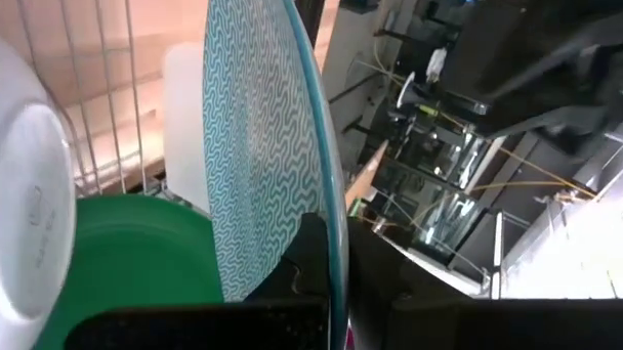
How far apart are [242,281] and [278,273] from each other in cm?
12.0

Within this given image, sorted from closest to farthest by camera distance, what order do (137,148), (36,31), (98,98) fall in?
(36,31), (98,98), (137,148)

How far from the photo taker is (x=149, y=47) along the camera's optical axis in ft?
1.14

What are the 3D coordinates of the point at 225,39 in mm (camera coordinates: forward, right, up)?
(167, -43, 68)

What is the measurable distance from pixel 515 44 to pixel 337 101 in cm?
347.1

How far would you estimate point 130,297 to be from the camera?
1.051 ft

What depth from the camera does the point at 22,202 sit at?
0.18 m

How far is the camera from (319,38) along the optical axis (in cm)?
68.4

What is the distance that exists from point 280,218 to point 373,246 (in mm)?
60

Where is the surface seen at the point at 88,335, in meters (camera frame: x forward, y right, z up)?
(0.035, -0.023, -0.017)

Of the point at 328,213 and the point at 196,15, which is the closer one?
the point at 328,213

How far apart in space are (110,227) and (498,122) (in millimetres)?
359

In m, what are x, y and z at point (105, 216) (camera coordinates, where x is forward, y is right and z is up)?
(0.338, -0.210, -0.042)

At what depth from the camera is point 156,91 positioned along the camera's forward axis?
0.38 m

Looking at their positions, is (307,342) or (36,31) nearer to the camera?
(307,342)

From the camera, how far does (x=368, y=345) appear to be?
7.0 cm

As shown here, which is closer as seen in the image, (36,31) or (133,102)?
(36,31)

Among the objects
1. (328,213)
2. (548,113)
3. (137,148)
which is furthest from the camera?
(137,148)

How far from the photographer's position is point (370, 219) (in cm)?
406.9

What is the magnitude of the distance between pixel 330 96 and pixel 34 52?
10.646 feet

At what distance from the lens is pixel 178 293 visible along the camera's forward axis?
1.112 ft

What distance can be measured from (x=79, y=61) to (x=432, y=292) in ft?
1.13

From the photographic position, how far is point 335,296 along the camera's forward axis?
0.08 m
